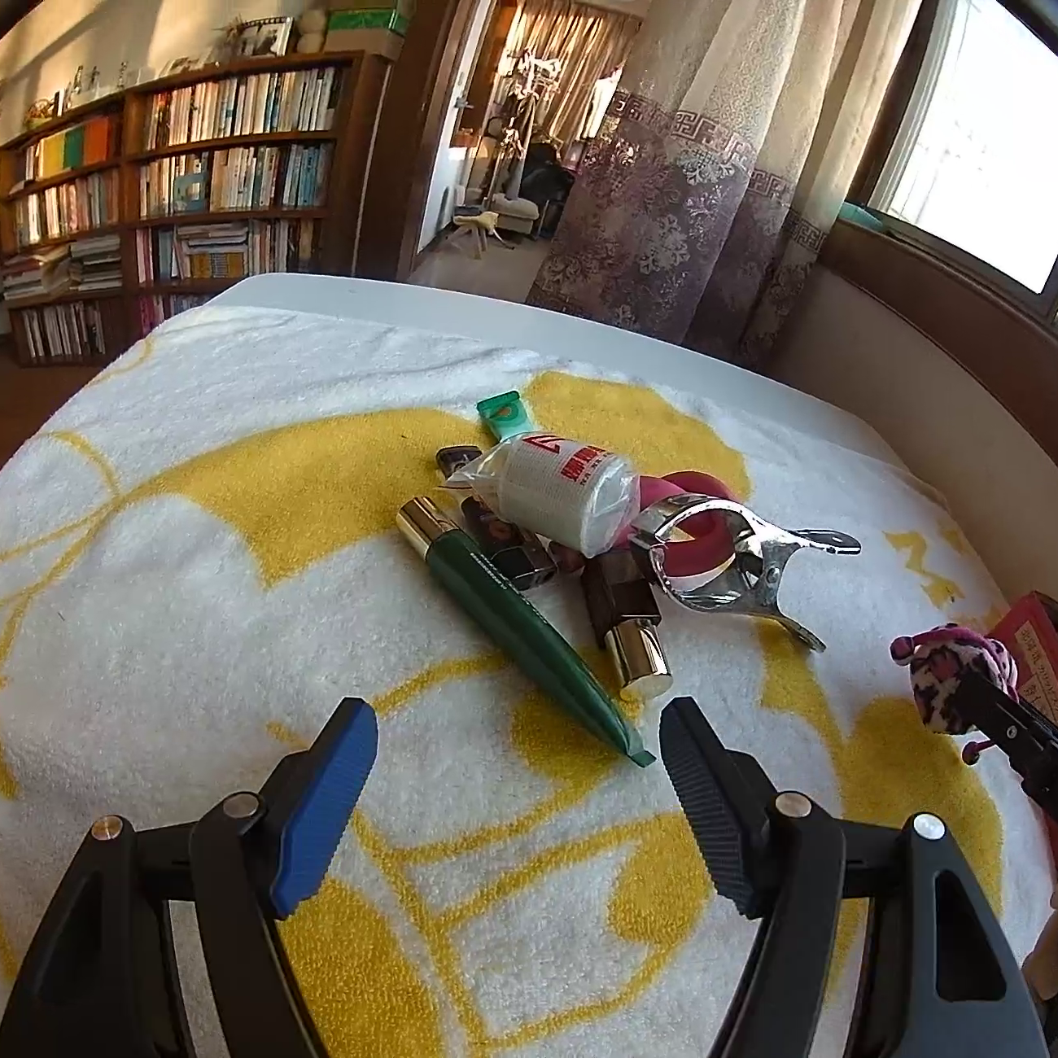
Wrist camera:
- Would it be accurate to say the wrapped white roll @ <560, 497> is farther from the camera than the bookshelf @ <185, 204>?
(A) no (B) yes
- A
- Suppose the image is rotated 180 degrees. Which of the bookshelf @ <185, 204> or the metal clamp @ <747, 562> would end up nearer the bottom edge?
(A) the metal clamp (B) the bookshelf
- B
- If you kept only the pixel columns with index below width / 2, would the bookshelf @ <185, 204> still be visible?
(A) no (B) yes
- B
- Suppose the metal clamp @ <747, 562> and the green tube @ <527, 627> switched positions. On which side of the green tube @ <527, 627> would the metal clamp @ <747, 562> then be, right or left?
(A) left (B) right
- A
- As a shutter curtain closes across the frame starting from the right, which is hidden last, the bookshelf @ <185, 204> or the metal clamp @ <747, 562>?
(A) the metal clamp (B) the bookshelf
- B
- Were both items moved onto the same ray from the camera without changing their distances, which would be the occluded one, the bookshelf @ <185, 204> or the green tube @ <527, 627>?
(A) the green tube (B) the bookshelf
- B
